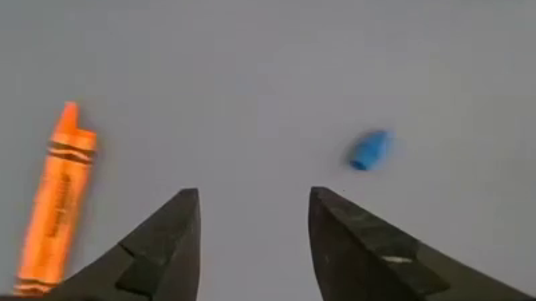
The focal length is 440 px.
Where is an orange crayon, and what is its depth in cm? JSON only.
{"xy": [58, 202], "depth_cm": 19.0}
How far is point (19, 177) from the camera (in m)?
0.195
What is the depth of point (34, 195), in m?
0.196
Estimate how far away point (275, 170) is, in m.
0.217
